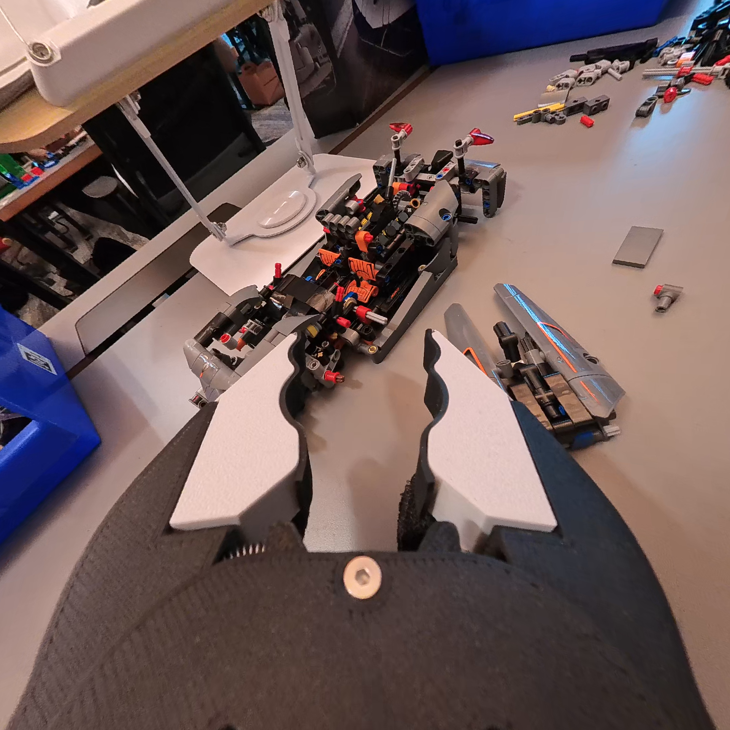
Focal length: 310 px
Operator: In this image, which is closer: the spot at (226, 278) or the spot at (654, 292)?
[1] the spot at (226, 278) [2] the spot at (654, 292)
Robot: [2]
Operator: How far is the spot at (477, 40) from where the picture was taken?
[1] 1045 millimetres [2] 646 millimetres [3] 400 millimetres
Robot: [3]
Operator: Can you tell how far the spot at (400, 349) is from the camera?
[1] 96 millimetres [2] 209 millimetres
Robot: [2]
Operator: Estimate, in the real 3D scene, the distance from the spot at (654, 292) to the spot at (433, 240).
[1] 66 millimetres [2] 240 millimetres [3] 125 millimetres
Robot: [3]
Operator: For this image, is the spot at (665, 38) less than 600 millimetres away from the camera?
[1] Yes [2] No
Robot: [1]
